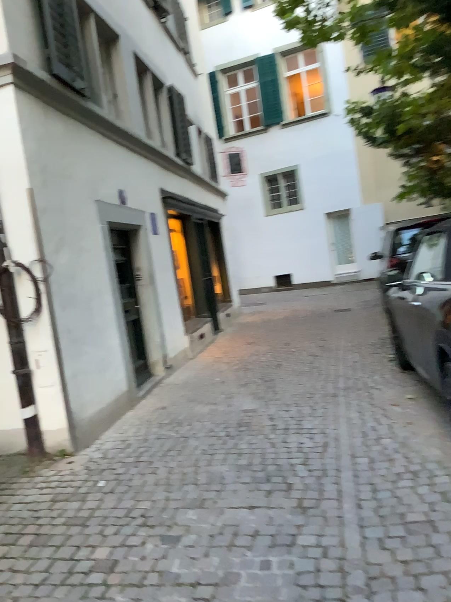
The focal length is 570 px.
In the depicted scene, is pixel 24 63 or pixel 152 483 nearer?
pixel 152 483

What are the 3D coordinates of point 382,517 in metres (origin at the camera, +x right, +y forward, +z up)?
(0.76, 2.74, -1.05)

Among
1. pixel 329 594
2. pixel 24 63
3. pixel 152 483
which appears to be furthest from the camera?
pixel 24 63

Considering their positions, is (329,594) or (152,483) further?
(152,483)

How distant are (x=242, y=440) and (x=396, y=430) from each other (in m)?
1.10

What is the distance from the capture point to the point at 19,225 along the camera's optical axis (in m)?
4.21

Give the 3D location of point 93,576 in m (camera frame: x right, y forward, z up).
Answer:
(-0.59, 2.53, -1.24)

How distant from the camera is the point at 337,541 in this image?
2.58m

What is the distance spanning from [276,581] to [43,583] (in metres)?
1.04

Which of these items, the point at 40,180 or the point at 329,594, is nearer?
the point at 329,594

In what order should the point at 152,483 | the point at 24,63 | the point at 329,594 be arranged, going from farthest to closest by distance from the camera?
the point at 24,63
the point at 152,483
the point at 329,594

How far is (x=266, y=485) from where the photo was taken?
3.31 meters

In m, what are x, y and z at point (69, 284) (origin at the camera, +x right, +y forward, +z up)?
(-1.26, 4.55, 0.14)

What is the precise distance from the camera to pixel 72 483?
145 inches

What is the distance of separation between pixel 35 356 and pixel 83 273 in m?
0.89

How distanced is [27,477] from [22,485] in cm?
15

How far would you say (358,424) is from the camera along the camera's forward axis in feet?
13.7

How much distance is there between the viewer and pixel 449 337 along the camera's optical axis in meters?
3.26

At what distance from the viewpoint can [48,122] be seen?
451cm

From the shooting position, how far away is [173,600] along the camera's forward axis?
2282 mm

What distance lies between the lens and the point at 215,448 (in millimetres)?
4065

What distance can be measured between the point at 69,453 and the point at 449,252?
3087 millimetres

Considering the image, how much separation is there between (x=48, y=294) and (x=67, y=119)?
1635 millimetres
